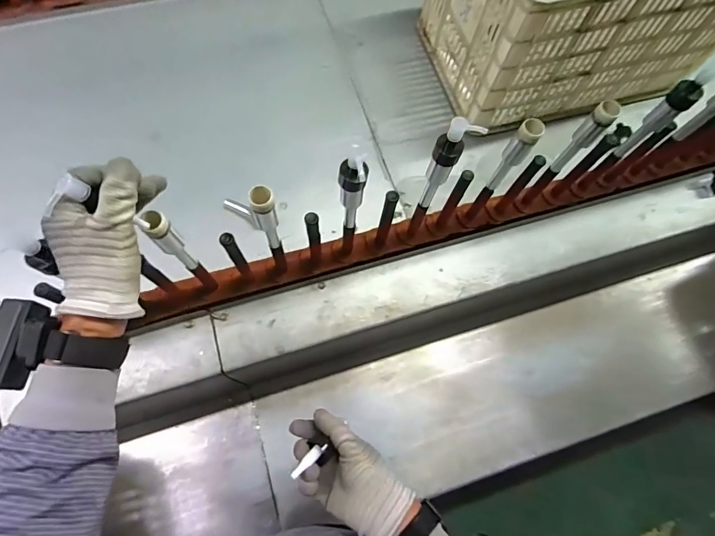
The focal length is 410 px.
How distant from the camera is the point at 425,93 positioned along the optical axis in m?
0.765

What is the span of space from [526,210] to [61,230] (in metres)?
0.612

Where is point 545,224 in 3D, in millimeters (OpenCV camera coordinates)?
(307, -71, 668)

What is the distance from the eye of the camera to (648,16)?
1.941ft

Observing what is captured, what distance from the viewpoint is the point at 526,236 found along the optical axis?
0.665 m

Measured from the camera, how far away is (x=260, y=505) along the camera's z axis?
0.676 m

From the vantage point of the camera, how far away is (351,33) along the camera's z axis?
31.79 inches

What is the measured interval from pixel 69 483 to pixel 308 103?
0.633 m

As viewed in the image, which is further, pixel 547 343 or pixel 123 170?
pixel 547 343

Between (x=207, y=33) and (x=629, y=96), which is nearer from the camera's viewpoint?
(x=207, y=33)

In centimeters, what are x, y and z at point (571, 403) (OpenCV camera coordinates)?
(39.4, 25.0, 75.3)

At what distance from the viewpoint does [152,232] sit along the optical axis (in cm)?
39.2

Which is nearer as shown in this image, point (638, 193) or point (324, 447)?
point (324, 447)

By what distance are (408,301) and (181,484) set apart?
0.509 m

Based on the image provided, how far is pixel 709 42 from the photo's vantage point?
0.697 m

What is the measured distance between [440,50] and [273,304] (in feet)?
1.843

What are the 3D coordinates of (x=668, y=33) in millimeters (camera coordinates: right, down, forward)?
(483, -364, 637)

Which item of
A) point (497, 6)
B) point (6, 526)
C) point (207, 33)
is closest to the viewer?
point (6, 526)

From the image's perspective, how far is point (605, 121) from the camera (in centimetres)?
47.5

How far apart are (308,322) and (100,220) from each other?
331 mm

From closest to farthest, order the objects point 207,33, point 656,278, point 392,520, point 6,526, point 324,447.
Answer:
point 6,526 < point 392,520 < point 324,447 < point 207,33 < point 656,278

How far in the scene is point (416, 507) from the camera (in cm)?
41.2

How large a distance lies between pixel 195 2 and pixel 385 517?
81.4 cm
